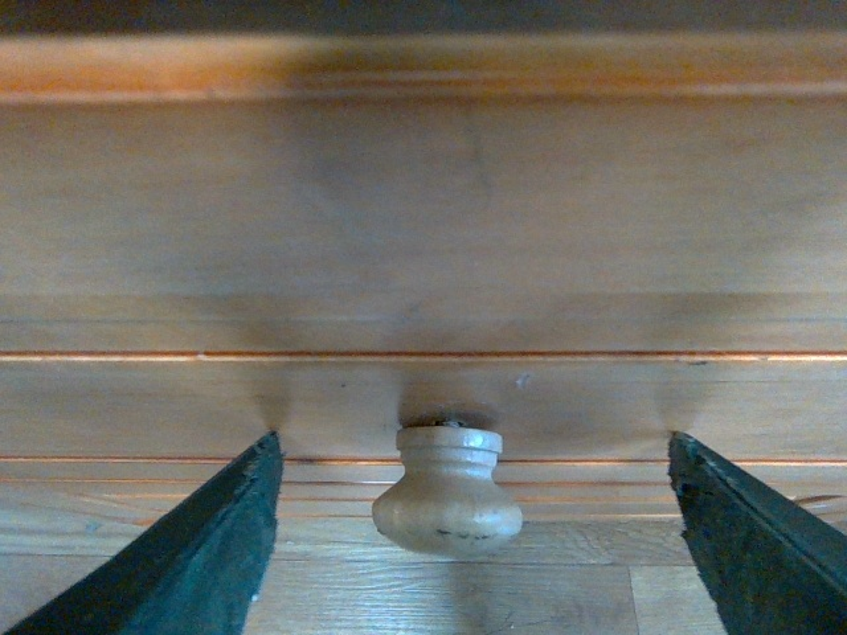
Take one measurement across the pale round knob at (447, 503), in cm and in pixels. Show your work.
Real size ≈ 2.1 cm
Edges: (447, 422), (447, 554)
Size in the image = 554 - 422 = 132 px
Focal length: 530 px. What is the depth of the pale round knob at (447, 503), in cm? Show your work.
Distance = focal length * real size / size in the image = 530 * 2.1 / 132 = 8.4 cm
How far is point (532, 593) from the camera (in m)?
0.372
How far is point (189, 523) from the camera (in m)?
0.073
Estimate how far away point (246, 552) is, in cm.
8.1
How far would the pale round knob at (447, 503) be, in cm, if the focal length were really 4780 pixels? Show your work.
Distance = focal length * real size / size in the image = 4780 * 2.1 / 132 = 76.0 cm
